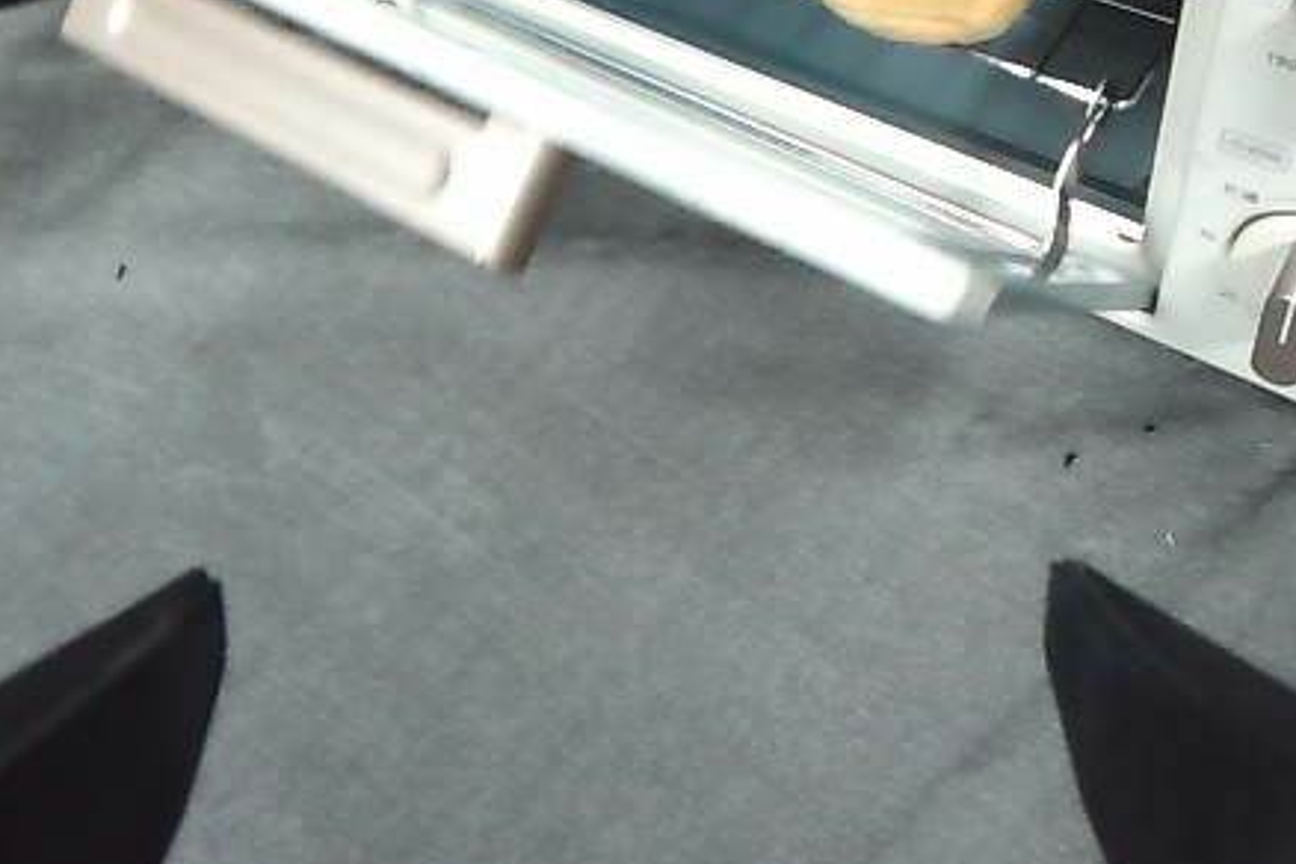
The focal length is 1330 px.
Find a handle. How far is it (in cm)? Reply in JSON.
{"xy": [463, 176], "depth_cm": 24.8}
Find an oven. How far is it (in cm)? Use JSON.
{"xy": [1256, 137], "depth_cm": 26.3}
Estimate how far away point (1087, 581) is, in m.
0.116
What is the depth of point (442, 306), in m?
0.425
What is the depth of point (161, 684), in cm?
10.7
